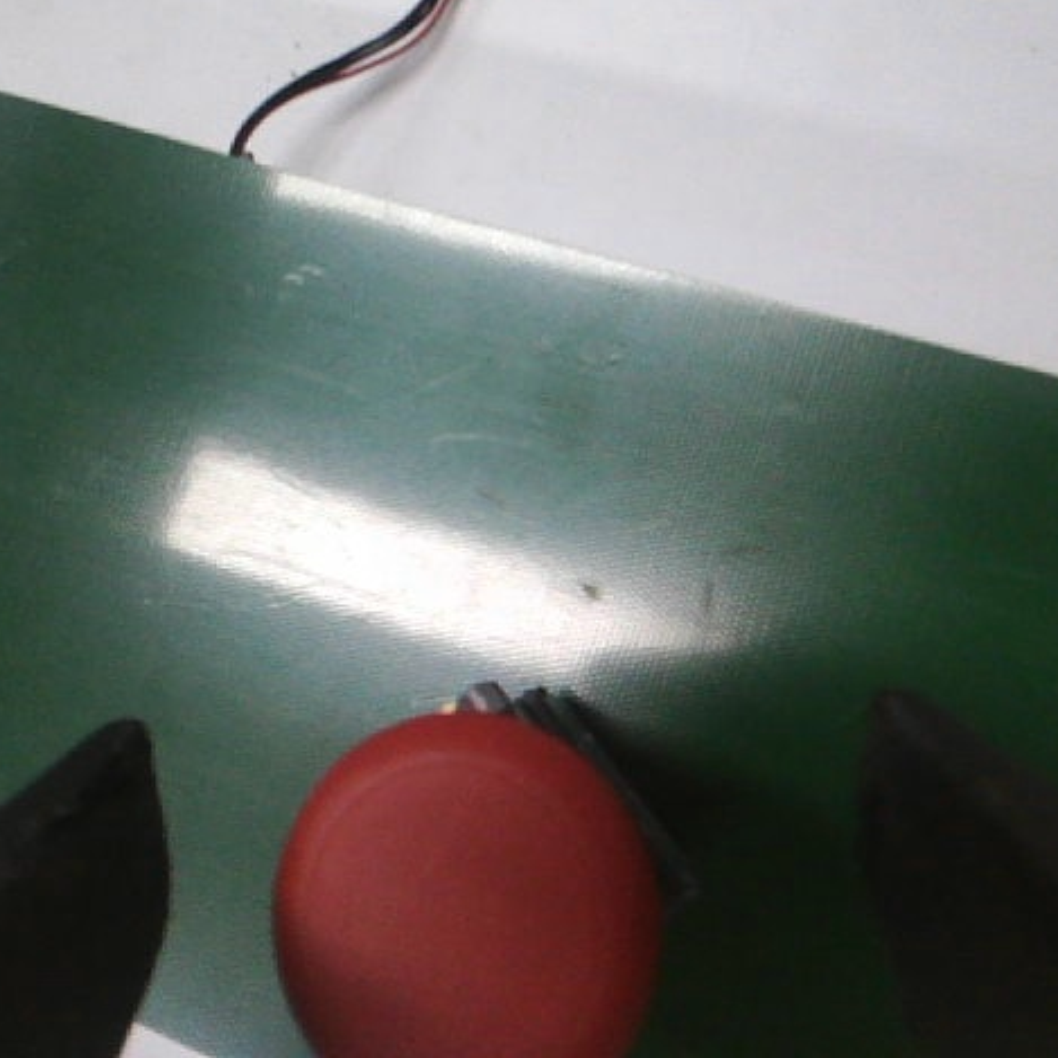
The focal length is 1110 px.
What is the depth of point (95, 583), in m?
0.197
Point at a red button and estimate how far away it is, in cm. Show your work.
Position in the image: (468, 898)
Opposite edges: (276, 886), (657, 886)
Size in the image = 657 - 276 = 381 px
True size ≈ 3.6 cm
Distance = focal length * true size / size in the image = 1110 * 3.6 / 381 = 10.5 cm
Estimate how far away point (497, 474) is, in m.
0.188
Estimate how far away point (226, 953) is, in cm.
18.2
